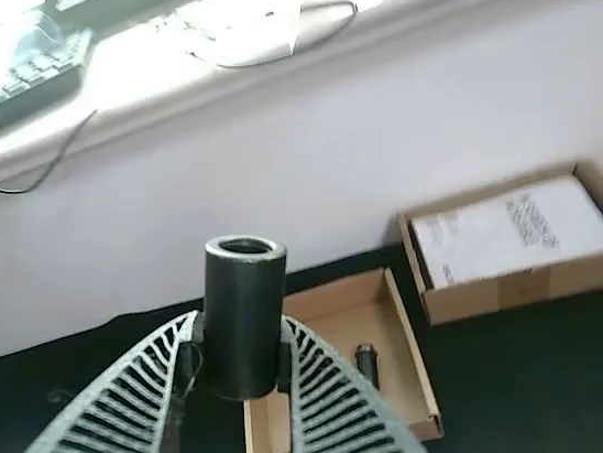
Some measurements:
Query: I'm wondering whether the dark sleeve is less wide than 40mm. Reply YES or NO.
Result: YES
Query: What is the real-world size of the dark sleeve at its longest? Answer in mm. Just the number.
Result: 43
